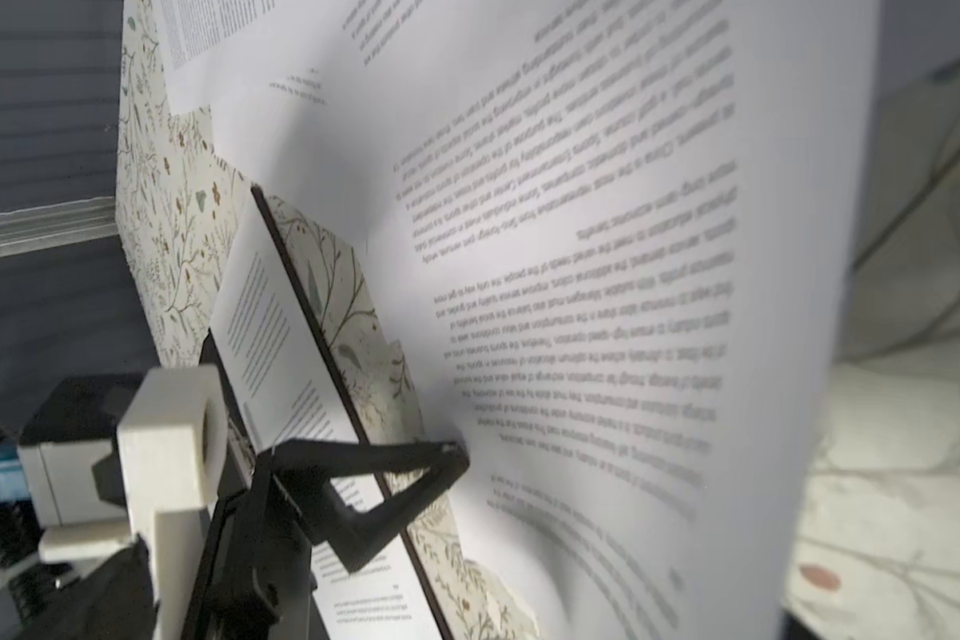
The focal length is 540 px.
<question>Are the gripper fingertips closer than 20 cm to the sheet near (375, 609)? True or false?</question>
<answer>false</answer>
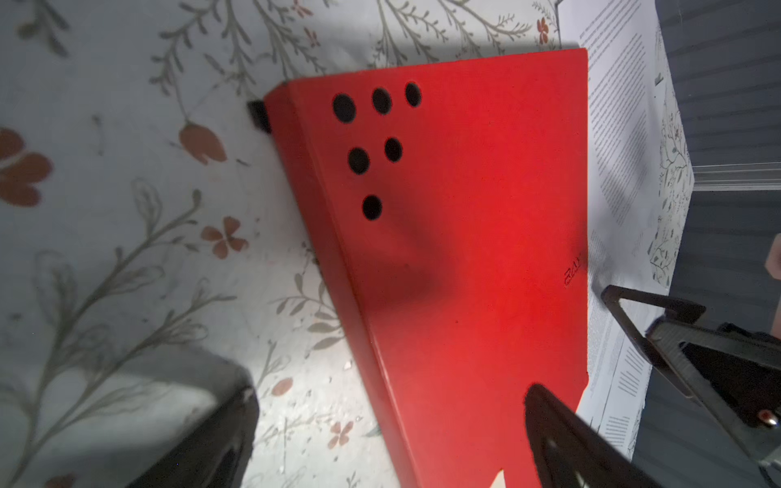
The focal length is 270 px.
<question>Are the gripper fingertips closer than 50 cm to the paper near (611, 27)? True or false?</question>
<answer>true</answer>
